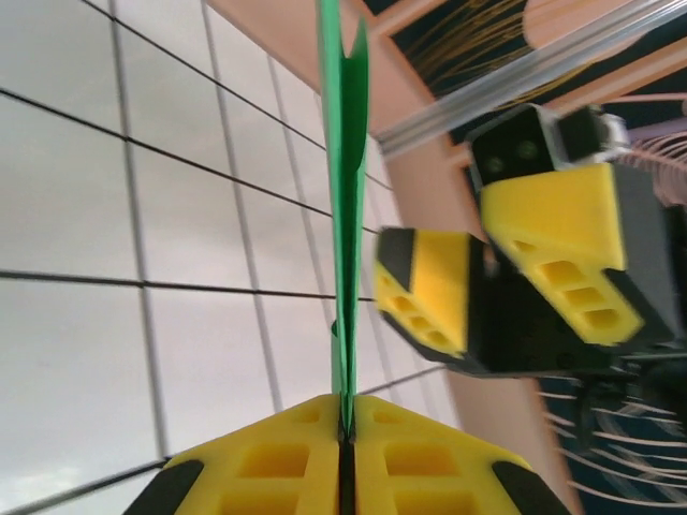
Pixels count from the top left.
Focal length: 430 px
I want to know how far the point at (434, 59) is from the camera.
63.8 centimeters
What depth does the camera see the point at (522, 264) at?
12.8 centimeters
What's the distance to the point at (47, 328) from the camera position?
19.8 centimeters
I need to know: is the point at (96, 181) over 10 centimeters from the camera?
yes
